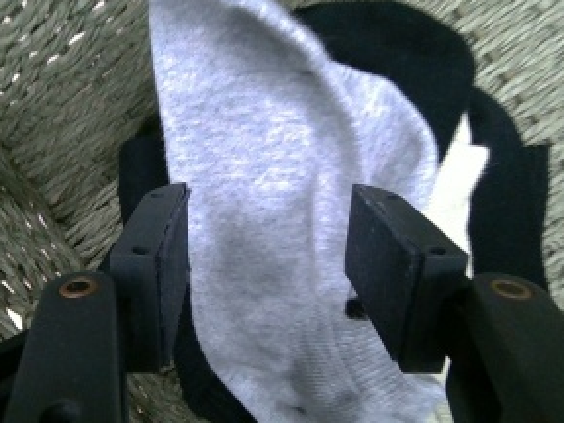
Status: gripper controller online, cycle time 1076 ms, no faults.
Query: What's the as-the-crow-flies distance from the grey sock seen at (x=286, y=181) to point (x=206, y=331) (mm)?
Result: approx. 54 millimeters
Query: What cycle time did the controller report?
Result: 1076 ms
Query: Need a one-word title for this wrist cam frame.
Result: Laundry
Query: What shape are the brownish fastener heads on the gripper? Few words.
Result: Round
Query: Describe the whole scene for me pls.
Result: Two dark gripper jaws reach down over a light grey piece of soft fabric. Black and off-white fabric items lie under and around it, all resting on a woven, straw-like surface.
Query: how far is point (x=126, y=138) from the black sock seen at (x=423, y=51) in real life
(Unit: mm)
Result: approx. 116 millimeters
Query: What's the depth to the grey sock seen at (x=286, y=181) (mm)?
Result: approx. 130 millimeters
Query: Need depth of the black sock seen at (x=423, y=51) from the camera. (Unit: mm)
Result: approx. 146 millimeters
